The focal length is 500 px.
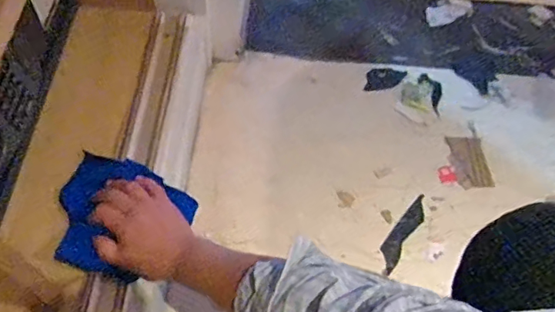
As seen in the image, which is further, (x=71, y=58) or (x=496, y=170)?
(x=496, y=170)

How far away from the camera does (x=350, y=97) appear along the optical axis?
881 mm

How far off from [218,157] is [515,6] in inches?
25.48

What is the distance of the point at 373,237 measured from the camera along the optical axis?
0.751 meters

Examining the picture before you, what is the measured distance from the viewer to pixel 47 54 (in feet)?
2.178

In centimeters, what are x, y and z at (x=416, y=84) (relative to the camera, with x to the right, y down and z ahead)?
(23.9, -12.4, 89.1)

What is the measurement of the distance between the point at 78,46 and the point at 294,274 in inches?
20.74

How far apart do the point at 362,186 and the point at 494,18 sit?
447mm

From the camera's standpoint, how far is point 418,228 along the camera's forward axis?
769 mm

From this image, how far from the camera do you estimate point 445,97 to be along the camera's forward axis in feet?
2.927

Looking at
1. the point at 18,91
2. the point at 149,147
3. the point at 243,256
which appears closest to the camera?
the point at 243,256

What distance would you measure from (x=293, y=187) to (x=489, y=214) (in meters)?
0.295

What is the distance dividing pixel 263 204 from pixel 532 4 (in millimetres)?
660

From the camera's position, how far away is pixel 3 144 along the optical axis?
0.552 metres

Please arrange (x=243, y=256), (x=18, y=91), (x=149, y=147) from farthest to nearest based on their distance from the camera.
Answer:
(x=149, y=147), (x=18, y=91), (x=243, y=256)

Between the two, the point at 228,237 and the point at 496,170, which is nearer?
the point at 228,237

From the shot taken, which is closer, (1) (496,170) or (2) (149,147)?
(2) (149,147)

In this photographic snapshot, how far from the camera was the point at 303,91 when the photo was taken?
2.898 ft

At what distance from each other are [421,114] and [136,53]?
48.6 cm

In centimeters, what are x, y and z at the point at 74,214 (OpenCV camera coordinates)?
(-24.8, 7.1, 58.5)

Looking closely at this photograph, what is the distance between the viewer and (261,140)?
2.705 feet

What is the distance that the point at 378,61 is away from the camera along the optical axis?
949 mm

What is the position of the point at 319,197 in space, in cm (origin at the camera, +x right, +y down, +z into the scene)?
(6.6, 6.7, 78.7)
